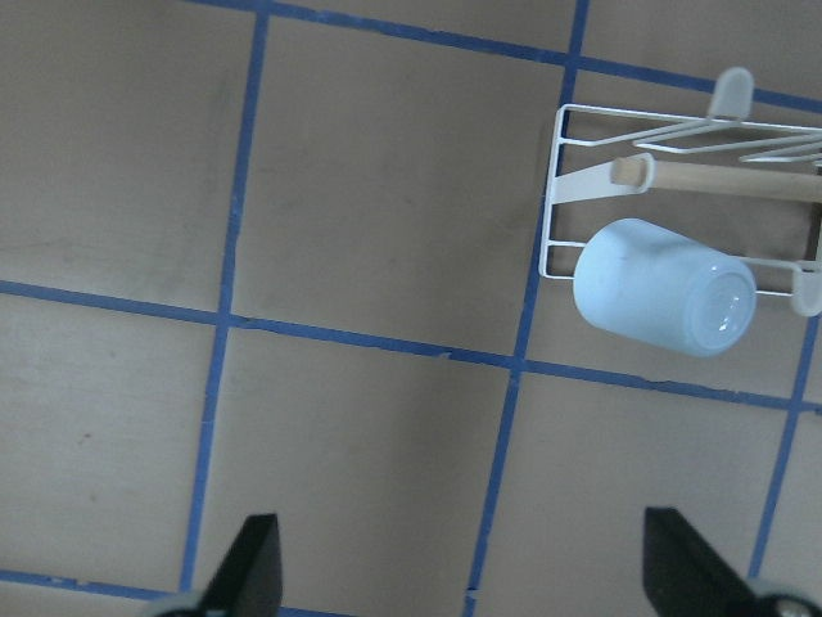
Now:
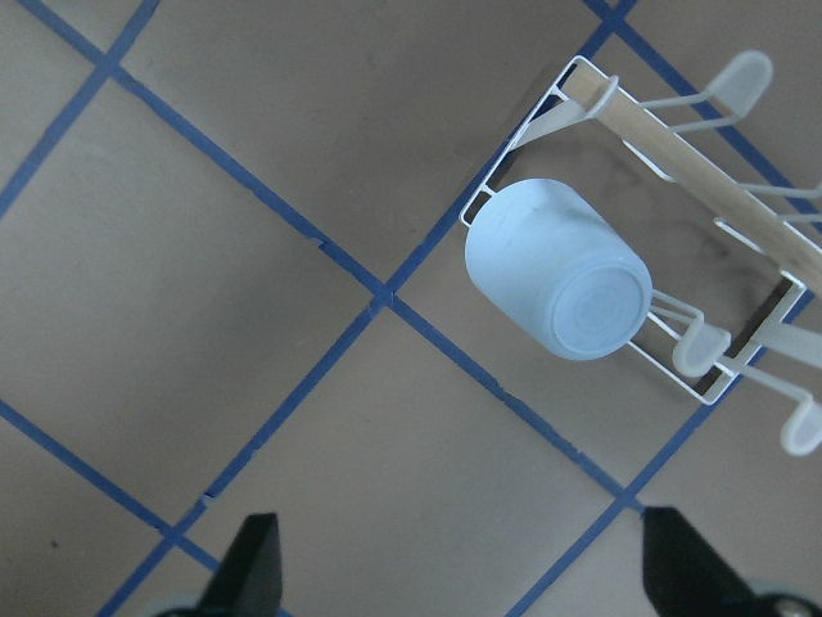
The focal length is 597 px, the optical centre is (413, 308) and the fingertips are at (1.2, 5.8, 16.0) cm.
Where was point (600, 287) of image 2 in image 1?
[714, 293]
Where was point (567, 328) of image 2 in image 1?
[704, 335]
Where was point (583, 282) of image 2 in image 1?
[701, 297]
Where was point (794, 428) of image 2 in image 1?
out of view
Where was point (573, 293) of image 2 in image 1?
[697, 309]
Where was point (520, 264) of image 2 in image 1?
[641, 306]
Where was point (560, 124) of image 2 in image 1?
[607, 191]
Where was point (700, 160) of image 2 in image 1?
[743, 172]
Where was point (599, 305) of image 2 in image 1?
[719, 306]
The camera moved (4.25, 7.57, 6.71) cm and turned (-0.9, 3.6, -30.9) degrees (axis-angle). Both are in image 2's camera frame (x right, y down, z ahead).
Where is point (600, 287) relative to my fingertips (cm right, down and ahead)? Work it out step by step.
In image 1: (714, 293)
Lens distortion: small
Without the rotation = (714, 293) rotated by (0.9, -3.6, 30.9) degrees = (638, 427)
Parallax in y = 427 − 287 = 140 px
Pixels from centre = 427 − 308 = 119 px
Depth = (focal length × move down − pixels from centre × move ahead) / parallax = (597 × 7.57 − 119 × 6.71) / 140 = (4519.29 − 798.49) / 140 = 3720.8 / 140 = 26.6 cm
Right of the camera = (x − centre x) × depth / focal length = (600 − 413) × 26.6 / 597 = 8.3 cm
Down from the camera = (y − centre y) × depth / focal length = (287 − 308) × 26.6 / 597 = -0.9 cm
Offset = (right, down, depth) − fingertips = (8.3, -0.9, 26.6) − (1.2, 5.8, 16.0) = (7.1, -6.7, 10.6) cm
Between the fingers? no
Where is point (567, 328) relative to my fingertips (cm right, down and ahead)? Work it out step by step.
In image 1: (704, 335)
Lens distortion: small
Without the rotation = (704, 335) rotated by (0.9, -3.6, 30.9) degrees = (609, 457)
Parallax in y = 457 − 328 = 129 px
Pixels from centre = 457 − 308 = 149 px
Depth = (focal length × move down − pixels from centre × move ahead) / parallax = (597 × 7.57 − 149 × 6.71) / 129 = (4519.29 − 999.79) / 129 = 3519.5 / 129 = 27.3 cm
Right of the camera = (x − centre x) × depth / focal length = (567 − 413) × 27.3 / 597 = 7.0 cm
Down from the camera = (y − centre y) × depth / focal length = (328 − 308) × 27.3 / 597 = 0.9 cm
Offset = (right, down, depth) − fingertips = (7.0, 0.9, 27.3) − (1.2, 5.8, 16.0) = (5.8, -4.9, 11.3) cm
Between the fingers? no
